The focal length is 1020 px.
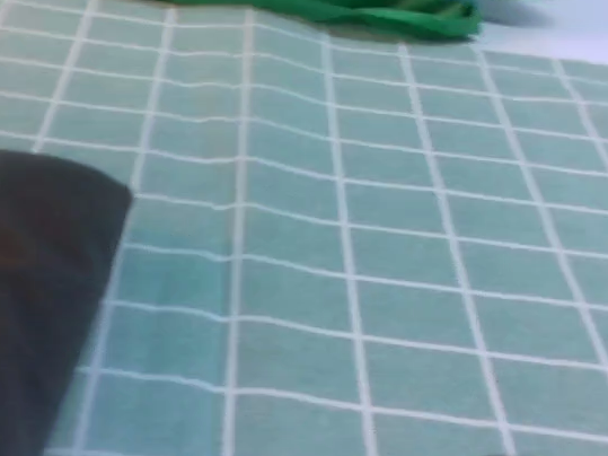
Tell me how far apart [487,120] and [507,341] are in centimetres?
20.3

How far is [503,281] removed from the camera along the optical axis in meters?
0.451

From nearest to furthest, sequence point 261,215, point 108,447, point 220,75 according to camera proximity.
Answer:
point 108,447 < point 261,215 < point 220,75

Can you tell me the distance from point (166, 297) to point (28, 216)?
6.5 cm

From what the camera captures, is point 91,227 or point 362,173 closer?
point 91,227

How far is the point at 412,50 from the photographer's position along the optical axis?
65.1 cm

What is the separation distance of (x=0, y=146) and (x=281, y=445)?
8.59 inches

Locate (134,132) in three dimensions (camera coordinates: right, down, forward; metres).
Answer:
(-0.084, -0.047, 0.504)

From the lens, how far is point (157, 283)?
1.322ft

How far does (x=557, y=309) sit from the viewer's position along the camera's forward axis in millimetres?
439

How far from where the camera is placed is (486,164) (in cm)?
54.0

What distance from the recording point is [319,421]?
0.354m

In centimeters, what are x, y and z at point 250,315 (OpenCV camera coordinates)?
(-2.1, 3.4, 39.7)

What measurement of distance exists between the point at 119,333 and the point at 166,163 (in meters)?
0.131

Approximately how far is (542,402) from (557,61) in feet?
1.122

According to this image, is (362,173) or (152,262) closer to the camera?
(152,262)

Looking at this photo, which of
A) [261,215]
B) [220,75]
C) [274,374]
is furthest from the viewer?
[220,75]

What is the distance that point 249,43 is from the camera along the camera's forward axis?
2.007 feet

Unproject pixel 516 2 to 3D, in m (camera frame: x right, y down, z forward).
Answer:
(0.151, -0.161, 0.756)

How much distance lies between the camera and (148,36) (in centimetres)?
60.1

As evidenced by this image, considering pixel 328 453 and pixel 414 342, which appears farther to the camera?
pixel 414 342

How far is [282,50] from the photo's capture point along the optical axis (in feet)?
2.009

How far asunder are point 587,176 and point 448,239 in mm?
115
